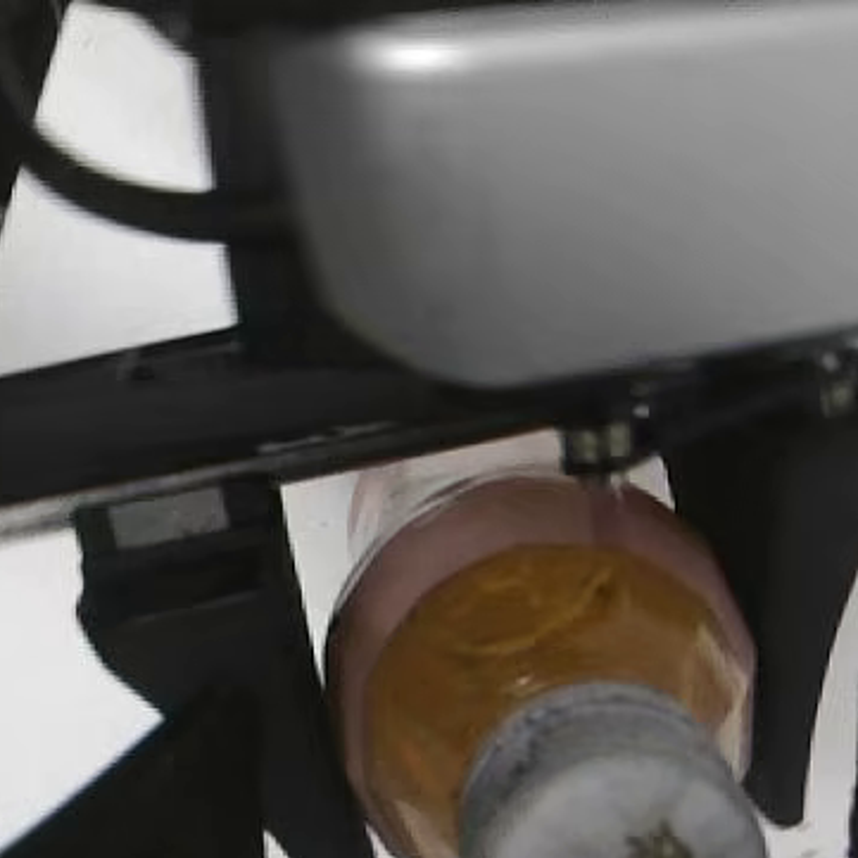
What's the distance between the gripper's fingertips and the grey cap in m?
The grey cap is 0.014 m away.
